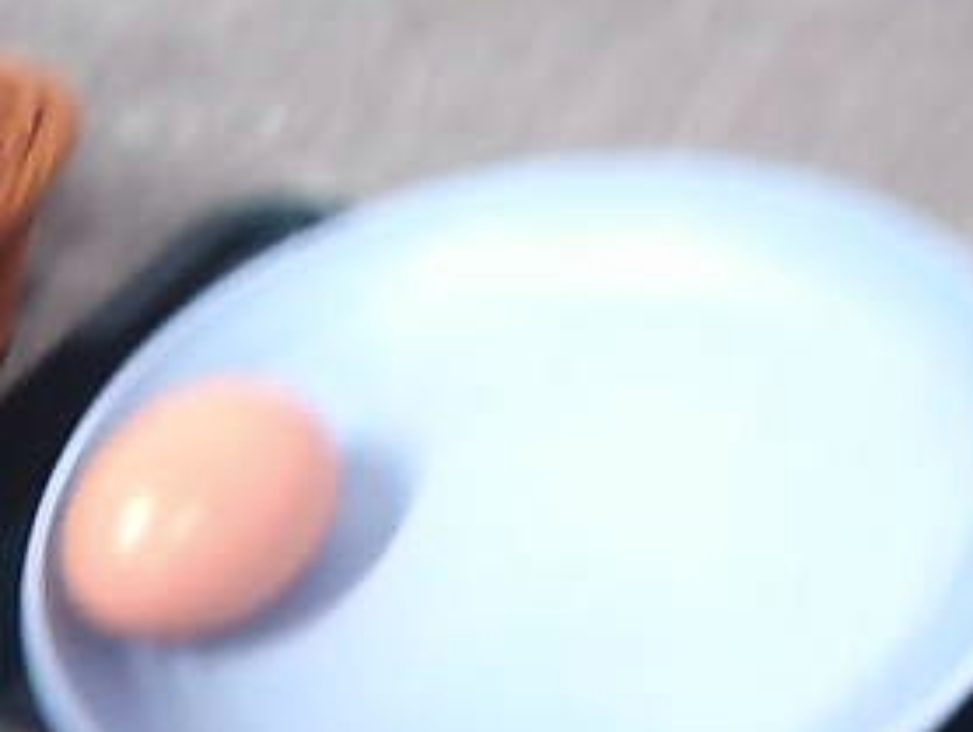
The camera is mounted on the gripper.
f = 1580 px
> Based on the image, is the brownish-pink egg more than 0.07 meters across? Return a boolean.
False
> Would a person carrying the brownish-pink egg over to the light-blue plate at 698,432 have to move it toward the right or the left side of the photo?
right
